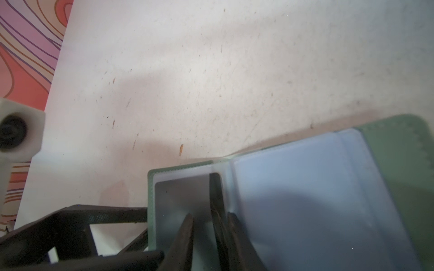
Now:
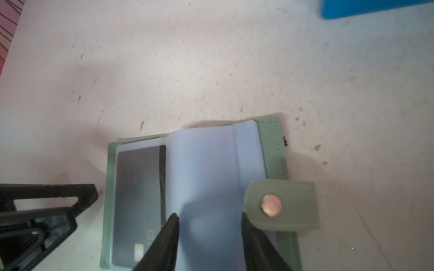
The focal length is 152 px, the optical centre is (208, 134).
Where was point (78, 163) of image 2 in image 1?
[116, 190]
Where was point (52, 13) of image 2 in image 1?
[85, 44]
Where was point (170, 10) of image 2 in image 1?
[202, 20]
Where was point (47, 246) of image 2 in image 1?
moved
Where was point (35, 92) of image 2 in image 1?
[73, 119]
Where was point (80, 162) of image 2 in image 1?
[118, 189]
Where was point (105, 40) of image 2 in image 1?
[135, 61]
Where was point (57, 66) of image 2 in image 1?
[92, 92]
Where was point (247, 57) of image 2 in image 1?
[310, 58]
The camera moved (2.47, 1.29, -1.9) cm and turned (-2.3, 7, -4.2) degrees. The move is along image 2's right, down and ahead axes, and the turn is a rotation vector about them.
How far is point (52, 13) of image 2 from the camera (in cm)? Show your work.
Match in image 1: (85, 44)
Lens distortion: small, but non-square pixels can throw off triangulation
Depth: about 28.3 cm
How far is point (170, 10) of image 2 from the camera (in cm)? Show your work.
Match in image 1: (202, 20)
Lens distortion: small, but non-square pixels can throw off triangulation
Depth: about 16.2 cm
